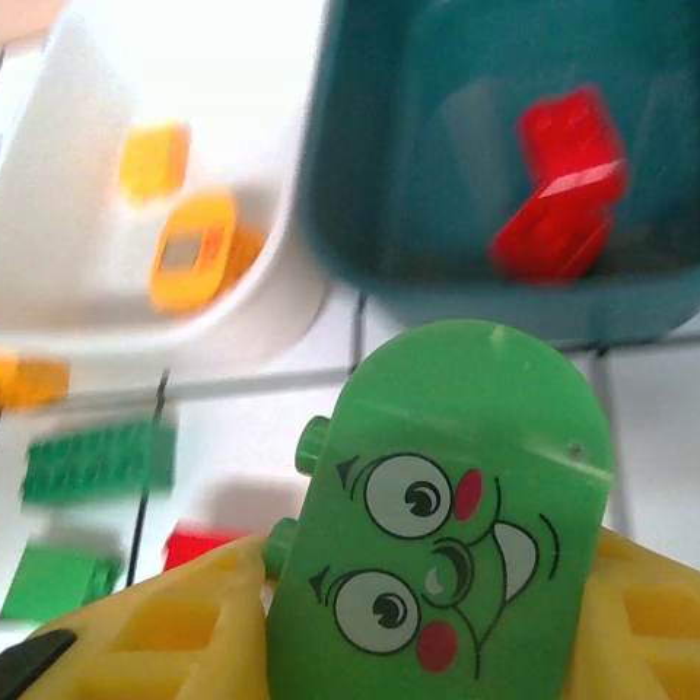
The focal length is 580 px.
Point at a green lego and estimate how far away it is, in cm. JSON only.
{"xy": [439, 546], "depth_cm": 6.9}
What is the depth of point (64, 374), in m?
0.294
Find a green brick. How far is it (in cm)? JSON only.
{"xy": [57, 579], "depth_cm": 23.5}
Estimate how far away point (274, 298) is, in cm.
22.3
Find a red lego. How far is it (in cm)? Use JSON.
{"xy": [190, 540], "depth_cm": 20.9}
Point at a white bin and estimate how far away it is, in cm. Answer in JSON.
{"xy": [54, 270], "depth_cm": 29.1}
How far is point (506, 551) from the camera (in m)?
0.068
